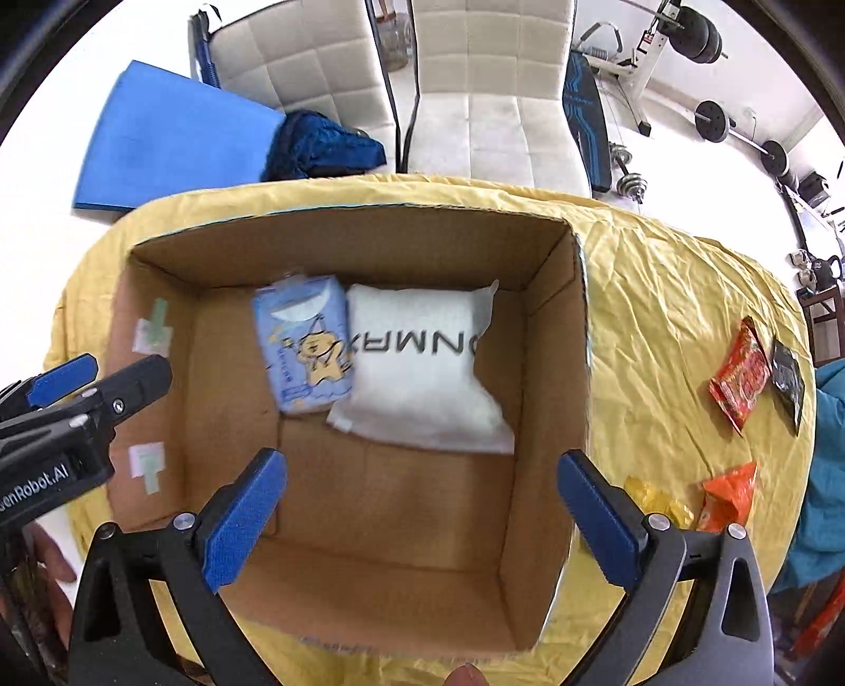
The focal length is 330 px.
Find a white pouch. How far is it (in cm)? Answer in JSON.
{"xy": [418, 394], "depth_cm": 19.1}
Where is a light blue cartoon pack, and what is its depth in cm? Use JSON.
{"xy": [300, 313], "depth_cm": 23.0}
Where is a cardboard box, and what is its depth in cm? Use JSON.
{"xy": [388, 549], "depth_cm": 24.0}
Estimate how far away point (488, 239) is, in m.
0.177
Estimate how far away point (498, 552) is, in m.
0.231
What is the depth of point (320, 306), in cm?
23.1
